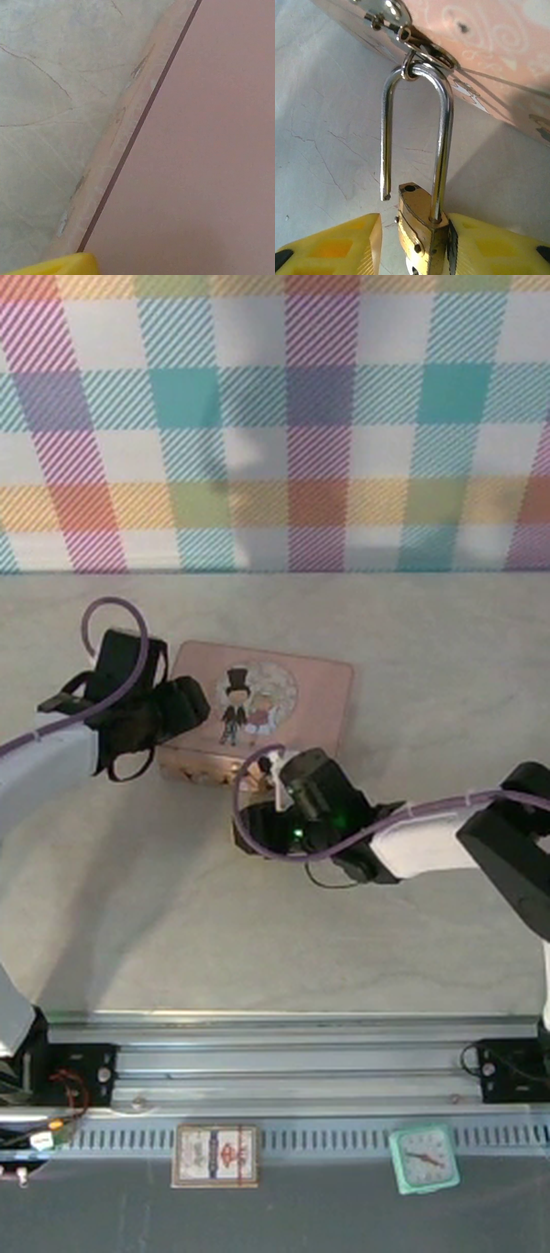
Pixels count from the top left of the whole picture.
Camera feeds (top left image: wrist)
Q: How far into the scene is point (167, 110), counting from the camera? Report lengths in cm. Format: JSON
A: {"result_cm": 10.8}
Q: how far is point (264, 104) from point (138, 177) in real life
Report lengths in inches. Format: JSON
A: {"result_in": 2.0}
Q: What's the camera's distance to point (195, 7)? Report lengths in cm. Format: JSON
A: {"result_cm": 11.5}
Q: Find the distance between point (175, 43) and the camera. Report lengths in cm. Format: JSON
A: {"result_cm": 11.2}
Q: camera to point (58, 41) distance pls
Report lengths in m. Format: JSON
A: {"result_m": 0.187}
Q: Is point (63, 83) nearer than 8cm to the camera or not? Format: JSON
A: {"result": false}
